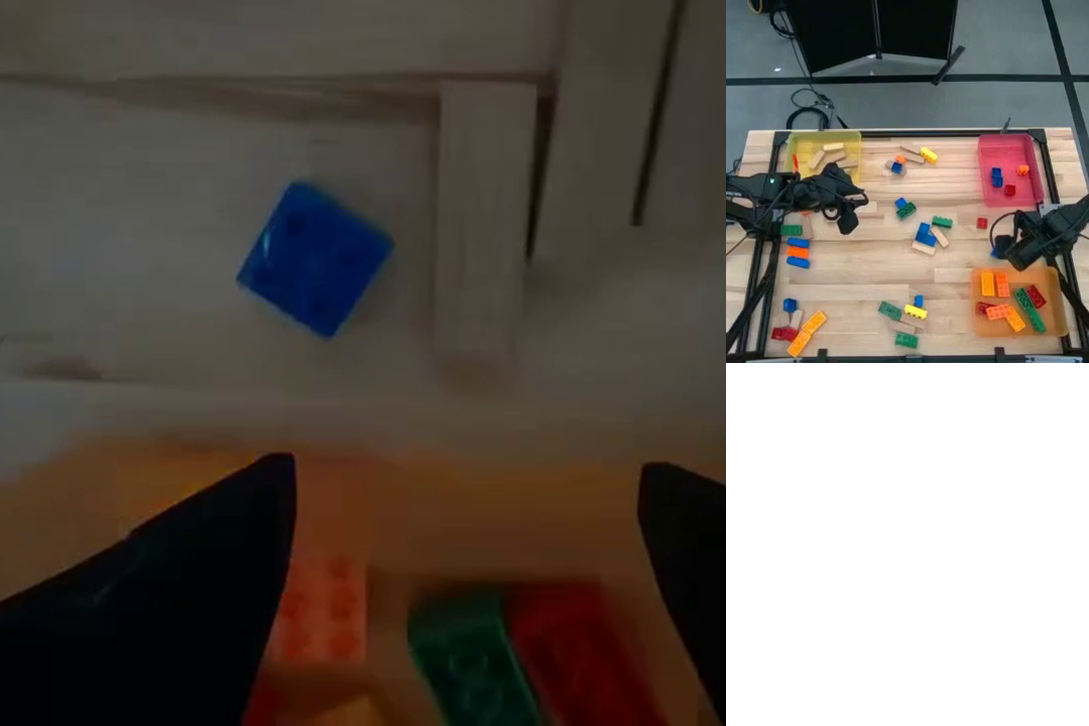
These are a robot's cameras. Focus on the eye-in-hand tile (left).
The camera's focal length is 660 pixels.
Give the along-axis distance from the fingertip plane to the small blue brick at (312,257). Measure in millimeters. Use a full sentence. In the gripper's forward direction, the gap from the tips to the small blue brick at (312,257) measures 81 millimeters.
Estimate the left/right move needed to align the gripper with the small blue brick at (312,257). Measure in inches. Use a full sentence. To line the gripper up with the small blue brick at (312,257), it needs to move 1.5 inches left.
